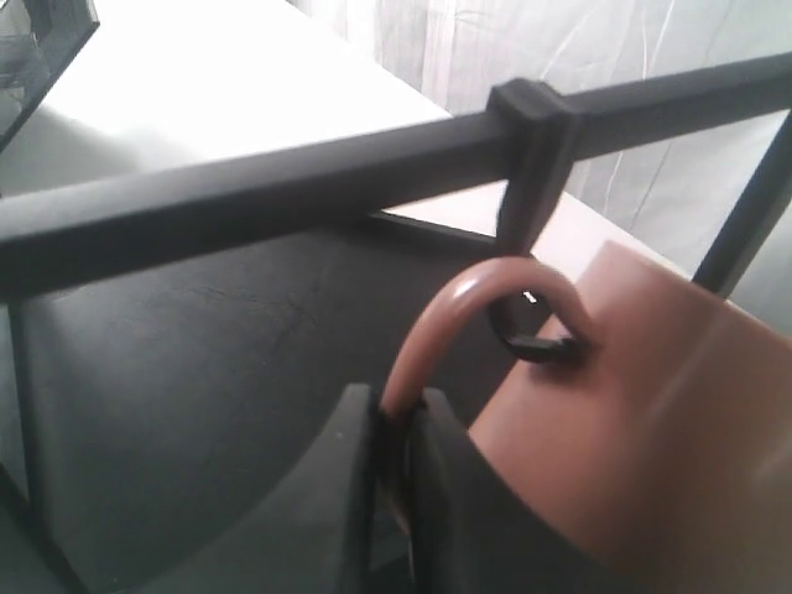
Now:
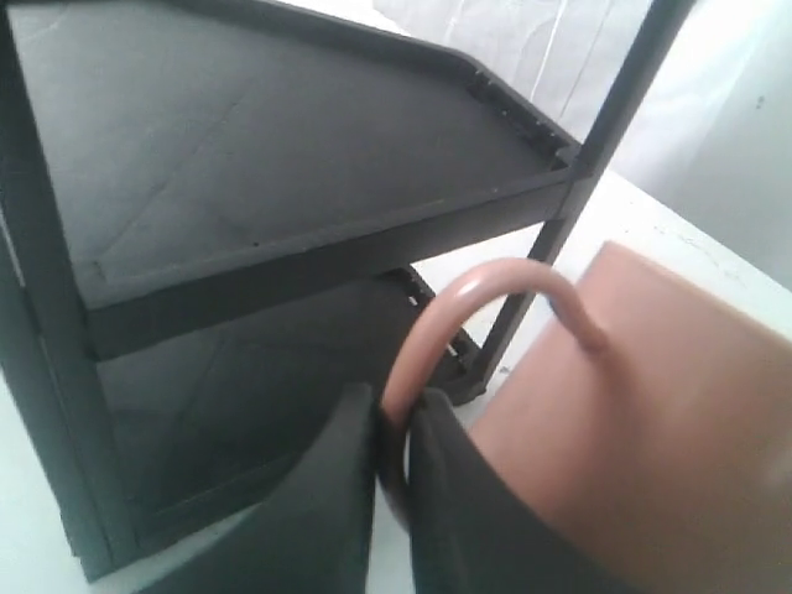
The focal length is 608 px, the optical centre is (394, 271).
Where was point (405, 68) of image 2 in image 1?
[450, 262]
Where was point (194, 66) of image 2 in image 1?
[243, 293]
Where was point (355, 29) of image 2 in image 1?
[400, 225]
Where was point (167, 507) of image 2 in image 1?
out of view
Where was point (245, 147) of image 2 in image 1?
[284, 398]
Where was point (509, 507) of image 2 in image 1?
on the gripper
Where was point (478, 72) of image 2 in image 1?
hidden
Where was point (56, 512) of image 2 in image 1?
out of view
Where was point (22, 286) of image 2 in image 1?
out of view
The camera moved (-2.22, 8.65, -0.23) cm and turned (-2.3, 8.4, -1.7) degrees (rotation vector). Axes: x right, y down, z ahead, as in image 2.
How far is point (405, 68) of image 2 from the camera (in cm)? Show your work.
Same point in image 1: (450, 262)
Lens distortion: small
Without the rotation = (450, 262) rotated by (2.3, -8.4, 1.7) degrees = (361, 238)
Shift in y = 238 − 68 = 170 px
Pixels from centre = 238 − 271 = -33 px
Depth = (focal length × move down − pixels from centre × move ahead) ÷ shift = (608 × 8.65 − (-33) × (-0.23)) ÷ 170 = (5259.2 − 7.59) ÷ 170 = 5251.61 ÷ 170 = 30.9 cm
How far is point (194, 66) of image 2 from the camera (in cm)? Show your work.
Same point in image 1: (243, 293)
Lens distortion: small
Without the rotation = (243, 293) rotated by (2.3, -8.4, 1.7) degrees = (144, 263)
Shift in y = 263 − 66 = 197 px
Pixels from centre = 263 − 271 = -8 px
Depth = (focal length × move down − pixels from centre × move ahead) ÷ shift = (608 × 8.65 − (-8) × (-0.23)) ÷ 197 = (5259.2 − 1.84) ÷ 197 = 5257.36 ÷ 197 = 26.7 cm
